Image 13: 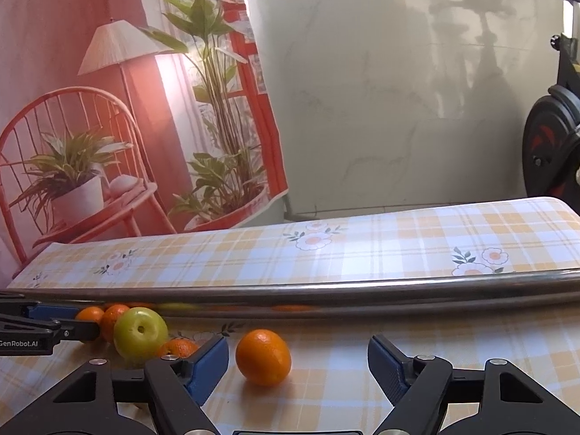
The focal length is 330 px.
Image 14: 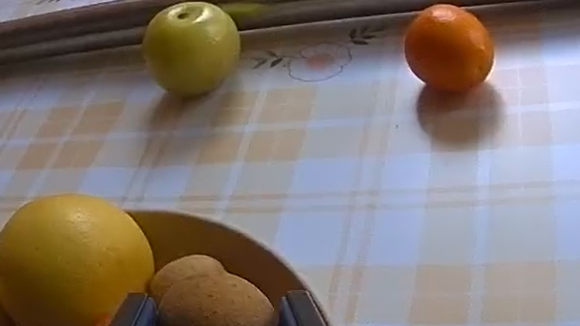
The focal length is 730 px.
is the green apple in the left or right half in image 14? left
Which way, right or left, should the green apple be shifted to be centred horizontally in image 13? right
